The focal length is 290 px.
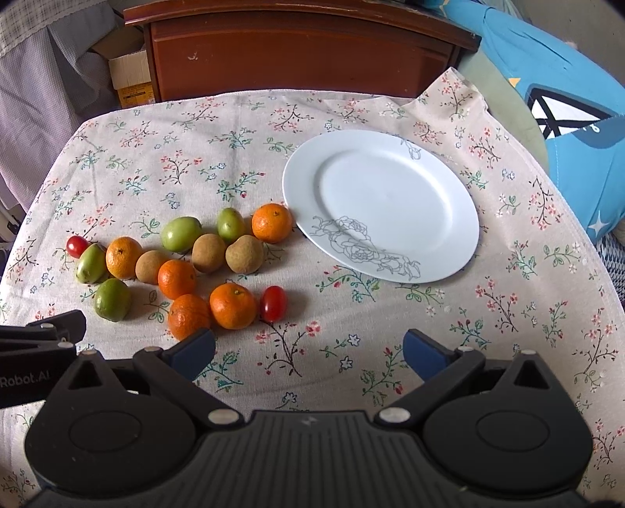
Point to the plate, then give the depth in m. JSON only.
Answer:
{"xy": [449, 188], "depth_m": 0.288}

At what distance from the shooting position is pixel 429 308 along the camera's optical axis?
22.3 centimetres

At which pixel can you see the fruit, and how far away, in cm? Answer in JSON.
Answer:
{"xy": [233, 305], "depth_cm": 18.3}

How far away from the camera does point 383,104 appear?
374 millimetres

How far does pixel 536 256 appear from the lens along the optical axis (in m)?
0.240

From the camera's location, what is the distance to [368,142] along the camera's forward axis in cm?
31.8

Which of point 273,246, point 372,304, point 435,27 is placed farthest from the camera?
point 435,27

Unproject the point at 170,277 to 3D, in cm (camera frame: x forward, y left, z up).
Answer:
(18.4, 9.4, -1.0)

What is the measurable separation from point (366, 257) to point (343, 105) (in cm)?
26.6

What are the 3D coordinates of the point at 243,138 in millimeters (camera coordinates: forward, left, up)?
(314, 76, 145)

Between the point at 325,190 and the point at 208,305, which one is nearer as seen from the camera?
the point at 208,305

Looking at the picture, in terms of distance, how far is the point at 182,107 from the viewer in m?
0.339

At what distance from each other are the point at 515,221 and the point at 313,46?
1.111ft

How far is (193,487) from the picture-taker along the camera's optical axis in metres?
0.035

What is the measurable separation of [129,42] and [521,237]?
0.834 m

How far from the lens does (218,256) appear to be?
211mm

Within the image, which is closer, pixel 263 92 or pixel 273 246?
pixel 273 246

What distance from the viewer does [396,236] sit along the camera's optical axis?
256 mm

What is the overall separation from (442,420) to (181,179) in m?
0.295
